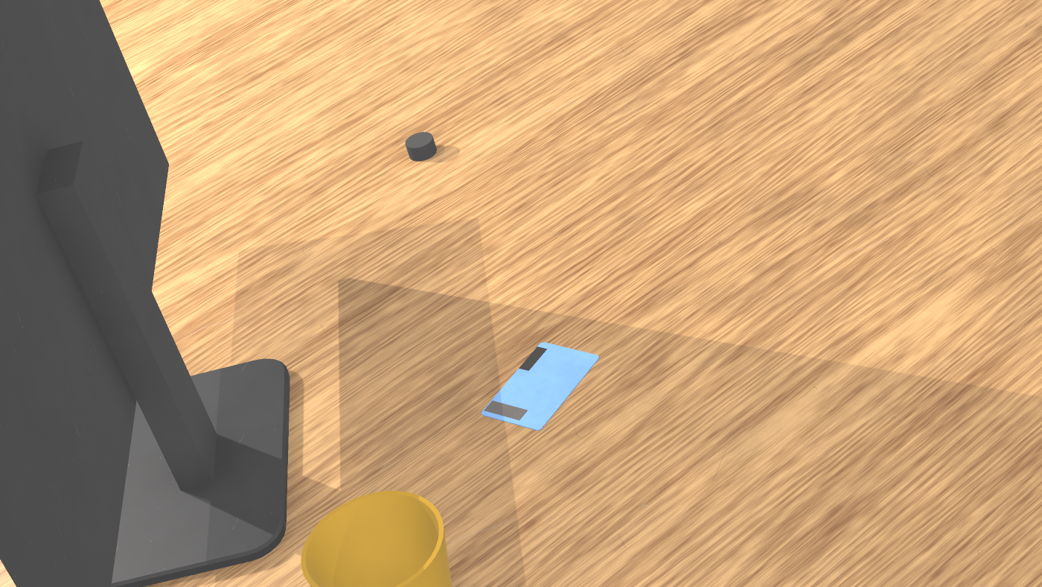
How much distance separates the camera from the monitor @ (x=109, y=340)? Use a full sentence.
Seen from the camera, the monitor @ (x=109, y=340) lies at a depth of 1.19 metres.
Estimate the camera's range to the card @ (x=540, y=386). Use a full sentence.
From the look of it, the card @ (x=540, y=386) is 1.29 metres from the camera.
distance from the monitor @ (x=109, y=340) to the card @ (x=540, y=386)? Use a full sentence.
A straight line from the monitor @ (x=109, y=340) to the card @ (x=540, y=386) would be 0.32 metres long.
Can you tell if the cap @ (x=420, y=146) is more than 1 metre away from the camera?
yep
